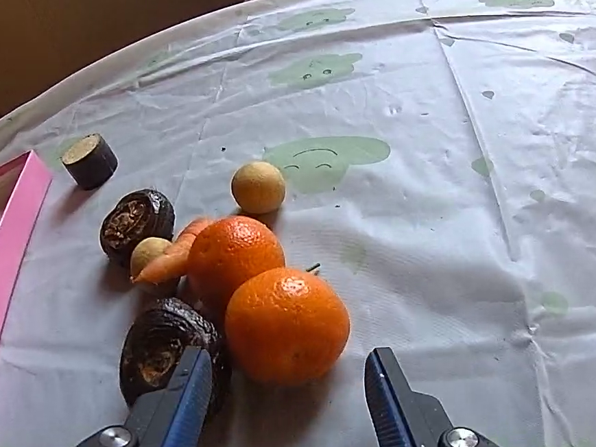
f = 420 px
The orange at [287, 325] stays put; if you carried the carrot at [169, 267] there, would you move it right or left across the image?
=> right
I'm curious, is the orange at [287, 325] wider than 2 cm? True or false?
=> true
